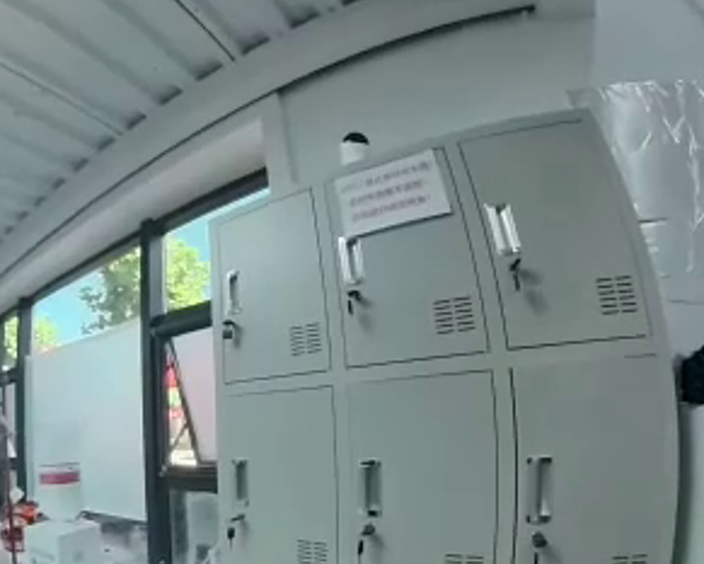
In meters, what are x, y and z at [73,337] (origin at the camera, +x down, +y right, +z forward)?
(0.304, -1.991, 2.149)

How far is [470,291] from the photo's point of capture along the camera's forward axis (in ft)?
2.43

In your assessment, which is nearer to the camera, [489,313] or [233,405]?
[489,313]

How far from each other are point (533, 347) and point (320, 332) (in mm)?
406

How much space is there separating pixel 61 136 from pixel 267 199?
164.4 cm

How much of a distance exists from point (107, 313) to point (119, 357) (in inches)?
15.32

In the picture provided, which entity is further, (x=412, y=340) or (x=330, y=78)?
(x=330, y=78)

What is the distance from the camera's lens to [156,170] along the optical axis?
1.81 meters

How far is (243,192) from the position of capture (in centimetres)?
204.9

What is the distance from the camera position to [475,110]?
143.7 cm

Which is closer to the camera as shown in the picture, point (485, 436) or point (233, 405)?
point (485, 436)

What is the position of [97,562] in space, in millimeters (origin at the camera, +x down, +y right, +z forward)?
(1310, -1118, 1088)

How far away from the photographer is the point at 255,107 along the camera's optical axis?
1725mm

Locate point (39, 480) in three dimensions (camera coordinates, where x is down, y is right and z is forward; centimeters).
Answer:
(85.1, -136.9, 106.4)

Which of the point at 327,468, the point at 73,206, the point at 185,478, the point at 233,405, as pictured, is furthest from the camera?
the point at 73,206

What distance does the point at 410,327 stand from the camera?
2.454 feet

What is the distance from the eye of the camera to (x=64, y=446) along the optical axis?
1183mm

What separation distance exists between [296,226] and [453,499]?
0.66 metres

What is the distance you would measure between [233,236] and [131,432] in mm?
1576

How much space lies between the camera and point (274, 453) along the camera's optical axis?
724 millimetres

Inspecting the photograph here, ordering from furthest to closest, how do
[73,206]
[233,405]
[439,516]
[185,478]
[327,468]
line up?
1. [73,206]
2. [185,478]
3. [233,405]
4. [327,468]
5. [439,516]

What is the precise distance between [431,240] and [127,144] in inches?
72.22

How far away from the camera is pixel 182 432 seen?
1.77m
